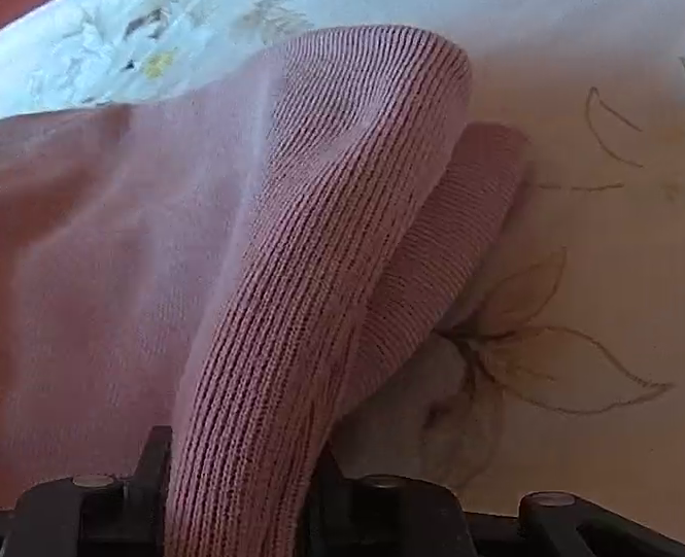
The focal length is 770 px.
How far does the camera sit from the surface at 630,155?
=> Roughly 7.4 inches.
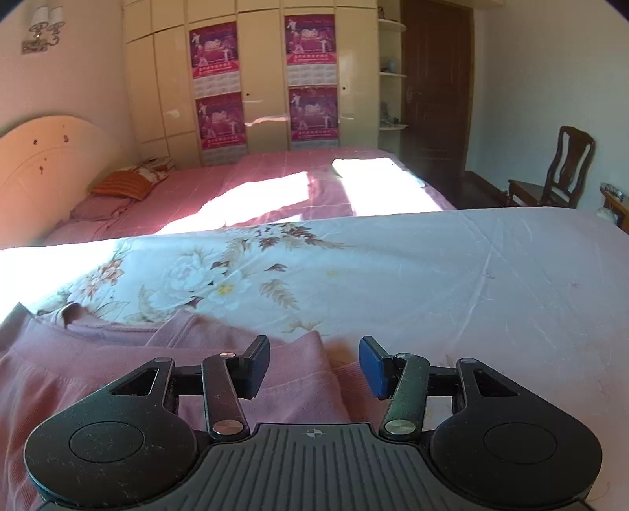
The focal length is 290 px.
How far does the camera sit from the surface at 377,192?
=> Roughly 43.9 inches.
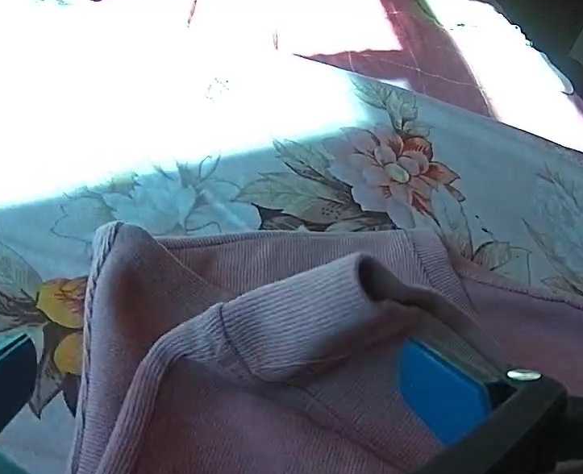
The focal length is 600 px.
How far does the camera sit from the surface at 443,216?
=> Roughly 14.3 inches.
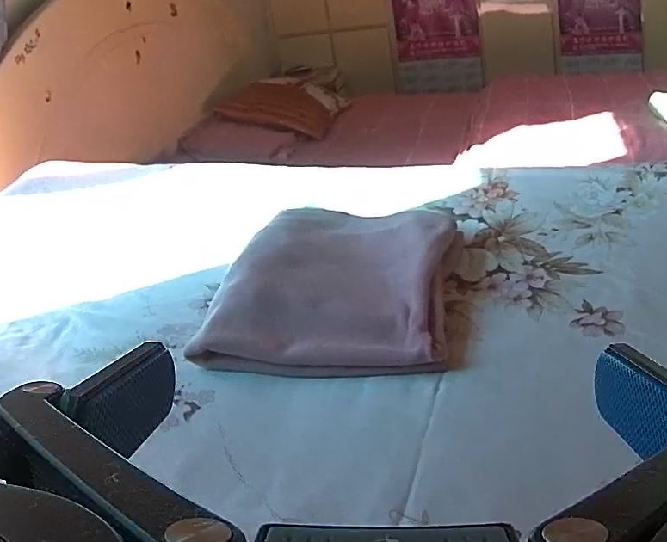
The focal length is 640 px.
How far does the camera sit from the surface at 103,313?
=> Roughly 28.7 inches.
